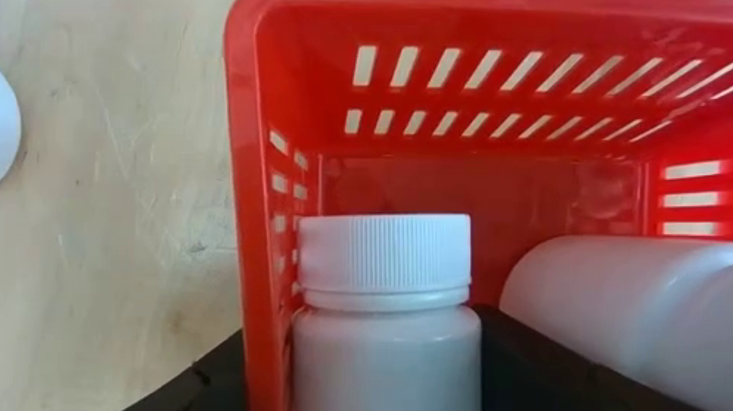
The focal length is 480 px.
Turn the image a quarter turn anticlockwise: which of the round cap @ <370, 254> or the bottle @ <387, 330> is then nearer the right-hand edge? the bottle
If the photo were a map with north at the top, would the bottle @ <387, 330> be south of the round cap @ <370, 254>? yes
